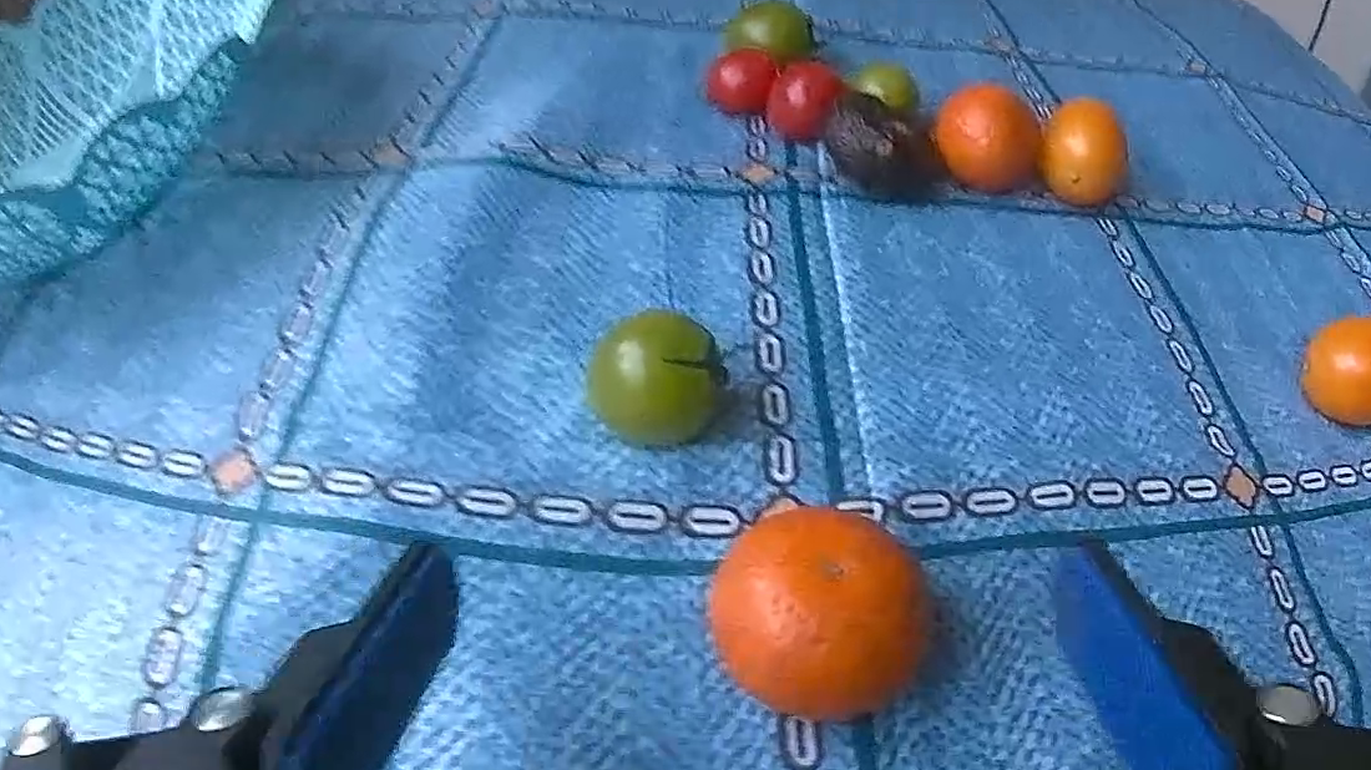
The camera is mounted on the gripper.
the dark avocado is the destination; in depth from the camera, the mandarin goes farther
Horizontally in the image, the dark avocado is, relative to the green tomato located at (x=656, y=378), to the right.
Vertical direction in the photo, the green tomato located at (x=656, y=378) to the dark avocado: up.
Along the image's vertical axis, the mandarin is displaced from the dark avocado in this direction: down.
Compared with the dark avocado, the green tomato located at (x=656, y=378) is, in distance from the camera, closer.
